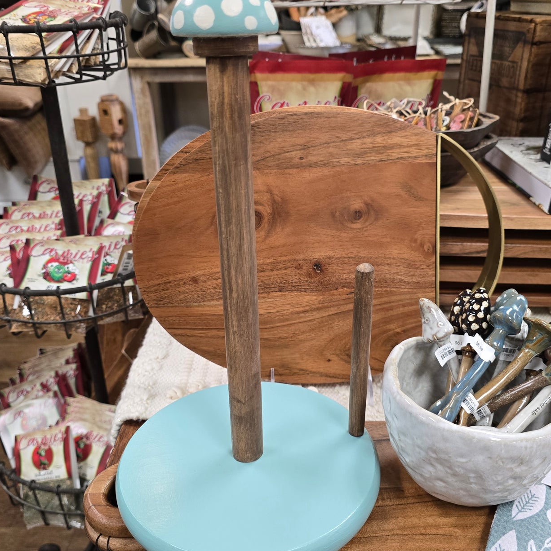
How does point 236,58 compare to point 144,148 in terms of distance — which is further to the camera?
point 144,148

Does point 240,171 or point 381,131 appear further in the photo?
point 381,131

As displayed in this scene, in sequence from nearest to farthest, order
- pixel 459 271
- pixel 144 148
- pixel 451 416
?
pixel 451 416 → pixel 459 271 → pixel 144 148

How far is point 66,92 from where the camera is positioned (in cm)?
213

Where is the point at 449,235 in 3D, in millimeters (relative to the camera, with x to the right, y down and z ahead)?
(224, -51, 731)

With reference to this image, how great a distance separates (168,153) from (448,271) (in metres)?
1.33

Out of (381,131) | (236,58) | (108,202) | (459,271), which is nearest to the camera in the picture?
(236,58)

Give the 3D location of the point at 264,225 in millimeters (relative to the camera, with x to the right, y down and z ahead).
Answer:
(-11, -50, 565)

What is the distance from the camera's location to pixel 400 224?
577mm

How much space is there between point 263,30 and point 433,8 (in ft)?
6.06

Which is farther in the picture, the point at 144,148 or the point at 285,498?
the point at 144,148

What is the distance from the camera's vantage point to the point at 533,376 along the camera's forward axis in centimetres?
43

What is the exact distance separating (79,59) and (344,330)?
49 centimetres

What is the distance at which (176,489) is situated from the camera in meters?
0.42

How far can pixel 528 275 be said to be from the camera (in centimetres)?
73

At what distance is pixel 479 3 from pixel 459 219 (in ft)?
2.64

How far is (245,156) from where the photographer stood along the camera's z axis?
0.34m

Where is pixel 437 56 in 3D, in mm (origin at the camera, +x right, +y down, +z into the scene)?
(459, -621, 1608)

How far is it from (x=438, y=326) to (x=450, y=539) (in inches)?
6.2

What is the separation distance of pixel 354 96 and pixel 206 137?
15.1 inches

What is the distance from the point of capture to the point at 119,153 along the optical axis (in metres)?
2.13

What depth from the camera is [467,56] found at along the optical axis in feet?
3.68

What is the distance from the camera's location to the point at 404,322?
0.60 metres
